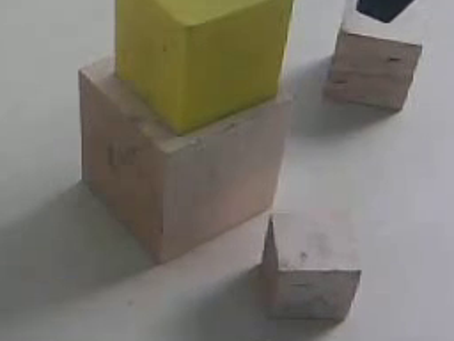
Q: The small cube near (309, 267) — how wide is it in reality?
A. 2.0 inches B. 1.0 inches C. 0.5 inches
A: A
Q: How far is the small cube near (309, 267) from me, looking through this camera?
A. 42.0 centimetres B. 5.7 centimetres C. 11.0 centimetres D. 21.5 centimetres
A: A
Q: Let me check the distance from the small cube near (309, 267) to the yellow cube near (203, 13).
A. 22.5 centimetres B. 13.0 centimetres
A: B
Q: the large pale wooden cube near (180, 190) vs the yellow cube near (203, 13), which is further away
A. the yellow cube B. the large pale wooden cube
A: B
